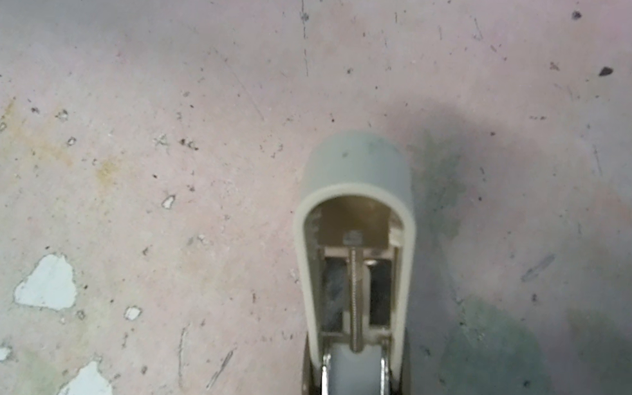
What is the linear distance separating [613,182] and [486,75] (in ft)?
0.171

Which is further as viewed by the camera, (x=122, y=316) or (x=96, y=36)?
(x=96, y=36)

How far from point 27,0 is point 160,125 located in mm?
77

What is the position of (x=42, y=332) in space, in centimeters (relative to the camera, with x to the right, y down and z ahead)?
(-8.9, 4.2, 14.4)

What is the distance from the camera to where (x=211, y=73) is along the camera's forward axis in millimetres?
162

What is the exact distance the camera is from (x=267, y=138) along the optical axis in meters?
0.153

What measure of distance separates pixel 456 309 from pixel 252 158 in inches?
3.20

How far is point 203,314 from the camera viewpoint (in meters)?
0.140

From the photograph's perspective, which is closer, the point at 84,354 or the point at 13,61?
the point at 84,354

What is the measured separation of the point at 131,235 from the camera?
0.149m

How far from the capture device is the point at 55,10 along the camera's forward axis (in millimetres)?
176

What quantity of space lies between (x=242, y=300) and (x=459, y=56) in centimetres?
10.8

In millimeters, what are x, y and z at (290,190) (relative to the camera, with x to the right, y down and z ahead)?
(-8, -1, 148)

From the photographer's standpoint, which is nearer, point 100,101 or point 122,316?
point 122,316

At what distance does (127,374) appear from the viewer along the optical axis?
13.7 cm

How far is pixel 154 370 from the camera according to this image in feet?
0.449

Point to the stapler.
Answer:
(353, 246)

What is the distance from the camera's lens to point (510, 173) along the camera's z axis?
0.463 feet
